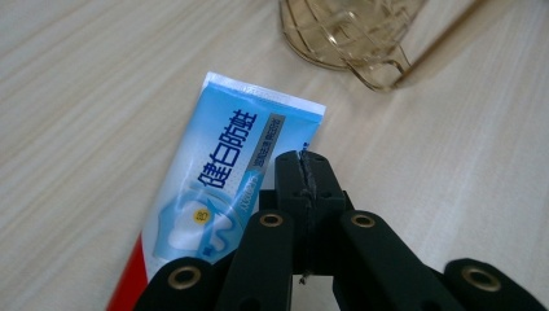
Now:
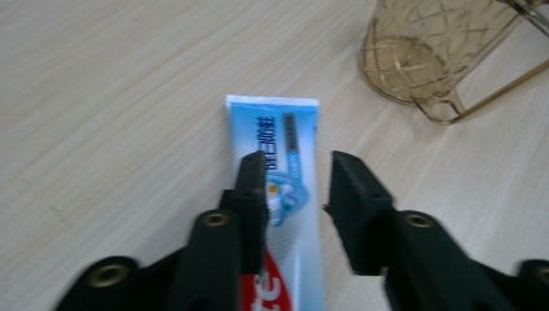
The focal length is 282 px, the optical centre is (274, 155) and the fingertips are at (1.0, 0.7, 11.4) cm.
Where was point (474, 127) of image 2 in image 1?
[428, 92]
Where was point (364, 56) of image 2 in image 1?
[281, 13]
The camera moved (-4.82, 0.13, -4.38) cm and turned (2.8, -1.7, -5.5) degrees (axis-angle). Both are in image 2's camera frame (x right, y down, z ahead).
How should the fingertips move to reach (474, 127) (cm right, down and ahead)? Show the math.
Same point in image 1: (428, 92)
Lens distortion: small
Without the rotation = (428, 92) rotated by (-2.8, 1.7, 5.5) degrees = (442, 121)
Disparity in x = 442 - 474 = -32 px
Pixels from centre = 442 - 274 = 168 px
Depth = (focal length * move right - pixels from centre * move ahead) / disparity = (282 * (-4.82) - 168 * (-4.38)) / (-32) = (-1359.24 - (-735.84)) / (-32) = -623.4 / (-32) = 19.5 cm
Right of the camera ~ 14.0 cm
Down from the camera ~ -2.0 cm
From the fingertips = (right, down, depth) - fingertips = (14.0, -2.0, 19.5) - (1.0, 0.7, 11.4) = (13.0, -2.7, 8.1) cm
If I closed now, would that point be between the fingertips? no
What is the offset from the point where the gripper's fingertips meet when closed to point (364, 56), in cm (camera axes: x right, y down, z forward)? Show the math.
Same point in image 1: (281, 13)
Lens distortion: small
Without the rotation = (281, 13) rotated by (-2.8, 1.7, 5.5) degrees = (302, 31)
Disparity in x = 302 - 364 = -62 px
Pixels from centre = 302 - 274 = 28 px
Depth = (focal length * move right - pixels from centre * move ahead) / disparity = (282 * (-4.82) - 28 * (-4.38)) / (-62) = (-1359.24 - (-122.64)) / (-62) = -1236.6 / (-62) = 19.9 cm
Right of the camera = (x - centre x) * depth / focal length = (364 - 274) * 19.9 / 282 = 6.4 cm
Down from the camera = (y - centre y) * depth / focal length = (56 - 155) * 19.9 / 282 = -7.0 cm
From the fingertips = (right, down, depth) - fingertips = (6.4, -7.0, 19.9) - (1.0, 0.7, 11.4) = (5.4, -7.7, 8.5) cm
If I closed now, would that point be between the fingertips? no
